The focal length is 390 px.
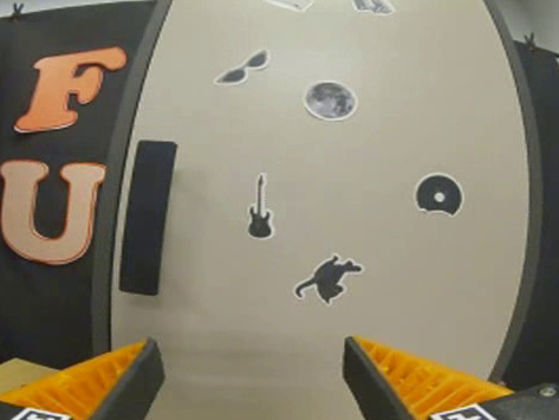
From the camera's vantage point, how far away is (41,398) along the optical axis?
84mm

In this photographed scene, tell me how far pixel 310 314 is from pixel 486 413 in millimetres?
213

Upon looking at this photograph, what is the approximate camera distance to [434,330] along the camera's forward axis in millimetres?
277

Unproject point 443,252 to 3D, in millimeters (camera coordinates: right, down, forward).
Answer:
(136, 40, 288)

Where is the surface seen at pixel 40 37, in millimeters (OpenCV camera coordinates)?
(-635, -530, 764)

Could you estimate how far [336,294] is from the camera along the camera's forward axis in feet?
0.93

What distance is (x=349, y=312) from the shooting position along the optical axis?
0.917 ft

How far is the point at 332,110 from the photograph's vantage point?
12.14 inches

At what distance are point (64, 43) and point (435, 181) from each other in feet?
3.19

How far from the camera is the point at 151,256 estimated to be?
27.0cm

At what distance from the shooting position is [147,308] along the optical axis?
0.27m

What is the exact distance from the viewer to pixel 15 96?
0.76m

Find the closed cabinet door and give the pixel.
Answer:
(319,240)
